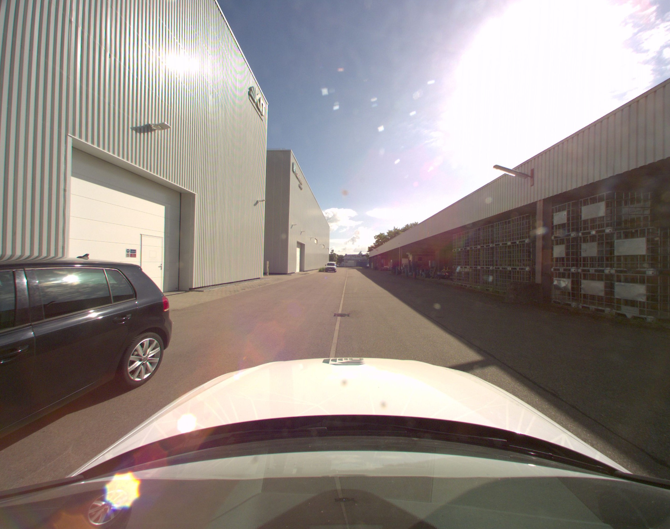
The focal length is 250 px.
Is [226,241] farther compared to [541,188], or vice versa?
[226,241]

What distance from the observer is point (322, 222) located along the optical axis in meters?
64.4

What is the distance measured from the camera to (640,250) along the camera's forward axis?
7.26m

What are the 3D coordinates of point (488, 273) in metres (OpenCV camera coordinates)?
(8.27, 0.60, 13.93)

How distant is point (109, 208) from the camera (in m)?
8.03

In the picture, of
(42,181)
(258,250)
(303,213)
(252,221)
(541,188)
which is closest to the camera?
(42,181)

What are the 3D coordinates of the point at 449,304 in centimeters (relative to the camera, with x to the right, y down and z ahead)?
(391, 147, 892)

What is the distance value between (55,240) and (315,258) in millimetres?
46362

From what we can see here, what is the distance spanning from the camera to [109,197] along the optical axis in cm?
800

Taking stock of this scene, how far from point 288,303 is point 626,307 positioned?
968 cm

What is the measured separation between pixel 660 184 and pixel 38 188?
21.8 meters

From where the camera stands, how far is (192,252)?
11339 mm

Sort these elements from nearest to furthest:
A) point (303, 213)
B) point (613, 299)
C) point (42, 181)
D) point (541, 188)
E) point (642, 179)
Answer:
point (42, 181) < point (613, 299) < point (541, 188) < point (642, 179) < point (303, 213)

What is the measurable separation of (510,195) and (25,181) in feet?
51.7

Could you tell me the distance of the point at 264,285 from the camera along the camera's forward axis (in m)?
14.7

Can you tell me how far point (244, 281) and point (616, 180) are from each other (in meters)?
20.0

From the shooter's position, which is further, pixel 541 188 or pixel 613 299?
pixel 541 188

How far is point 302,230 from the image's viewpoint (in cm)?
3747

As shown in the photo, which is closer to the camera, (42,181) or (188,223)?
(42,181)

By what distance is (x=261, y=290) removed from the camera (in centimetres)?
1227

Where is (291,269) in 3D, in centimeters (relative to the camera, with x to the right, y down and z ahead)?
(-592, 81, 3109)

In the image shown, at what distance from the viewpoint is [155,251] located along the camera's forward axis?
32.6 ft

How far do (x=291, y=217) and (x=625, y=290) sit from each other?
27585 millimetres
